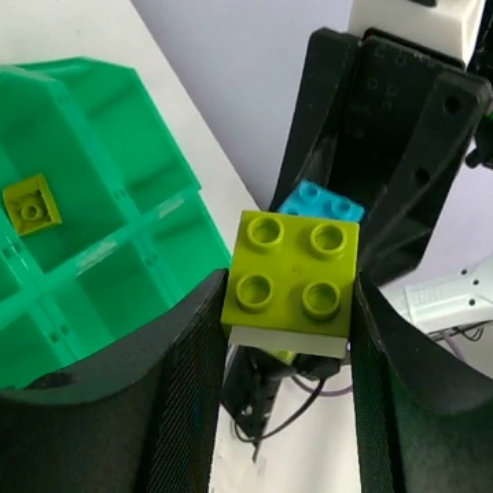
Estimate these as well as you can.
Input: What's the z-distance of the yellow-green lego at (294, 262) from the camera?
Output: approx. 13.5 centimeters
Input: Determine the physical width of the yellow-green lego at (294, 262).
Output: approx. 3.0 centimeters
